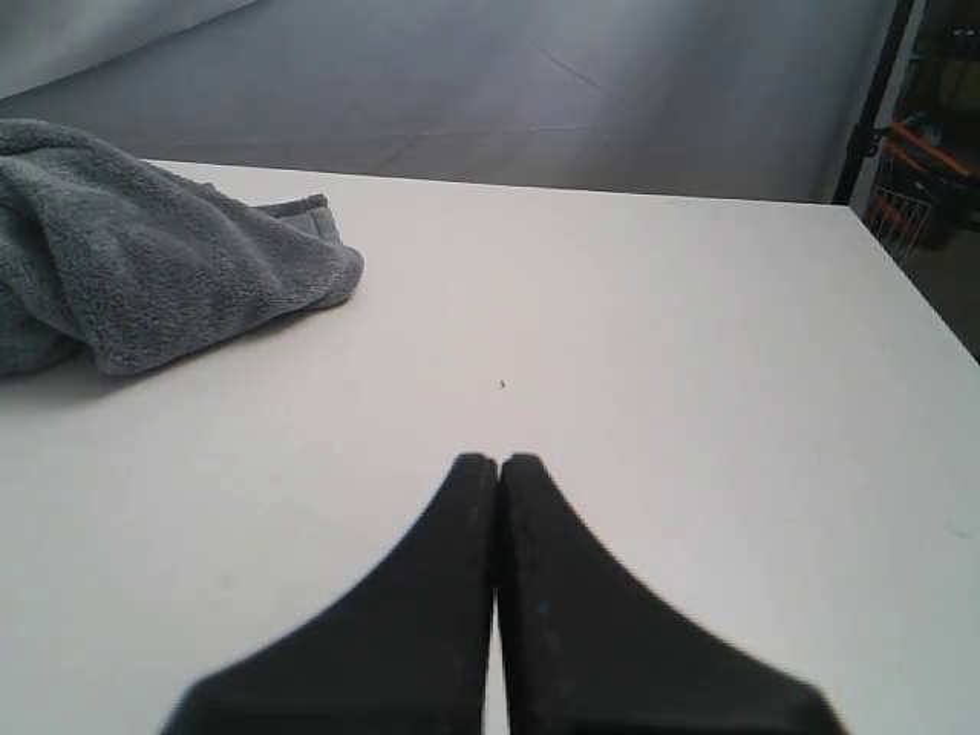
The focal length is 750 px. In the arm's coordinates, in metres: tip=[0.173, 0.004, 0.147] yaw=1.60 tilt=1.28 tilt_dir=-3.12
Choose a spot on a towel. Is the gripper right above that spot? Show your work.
Towel: pixel (146, 253)
Going straight down, the gripper lands: below the image
Offset right in the image ≈ -0.174 m
Offset up in the image ≈ 0.268 m
Image right, in the arm's axes = (cos(yaw), sin(yaw)) = (cos(1.60), sin(1.60)) = (-0.029, 1.000)
Image up, in the arm's axes = (-sin(yaw), cos(yaw)) = (-1.000, -0.029)
Move = offset right × image right + offset up × image up = -0.174 × (-0.029, 1.000) + 0.268 × (-1.000, -0.029) = (-0.263, -0.182) m
New position = tip + move = (0.173, 0.004) + (-0.263, -0.182) = (-0.090, -0.178) m
Length of the move = √((-0.263)² + (-0.182)²) = 0.320 m
Lined up (within 0.02 m)? 0.320 ≥ 0.02, so no
